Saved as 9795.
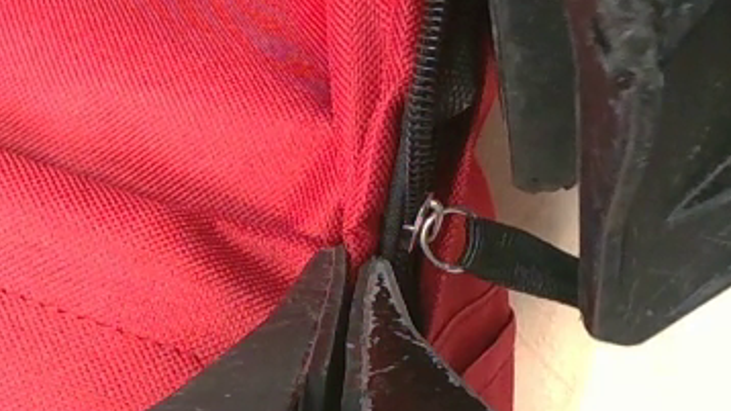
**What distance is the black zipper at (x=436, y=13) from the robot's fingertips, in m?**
0.050

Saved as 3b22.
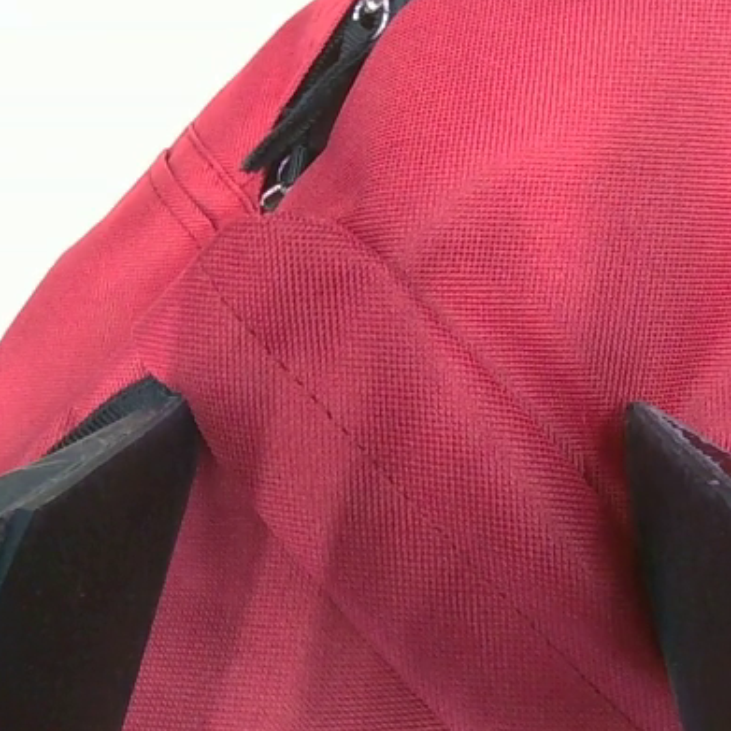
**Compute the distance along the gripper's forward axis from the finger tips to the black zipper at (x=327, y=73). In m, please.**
0.068

